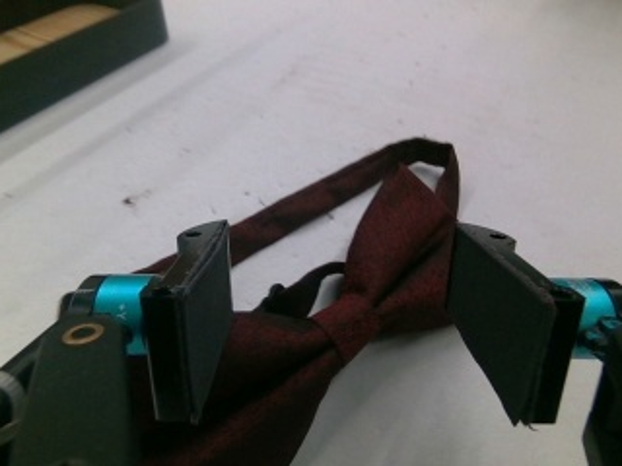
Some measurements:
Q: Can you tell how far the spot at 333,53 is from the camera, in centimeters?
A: 28.2
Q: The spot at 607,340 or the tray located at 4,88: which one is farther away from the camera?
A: tray located at 4,88
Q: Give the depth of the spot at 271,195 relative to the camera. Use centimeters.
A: 18.8
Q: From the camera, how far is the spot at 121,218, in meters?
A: 0.178
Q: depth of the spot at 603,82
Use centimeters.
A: 25.4
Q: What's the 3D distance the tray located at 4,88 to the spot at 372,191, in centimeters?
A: 19.8
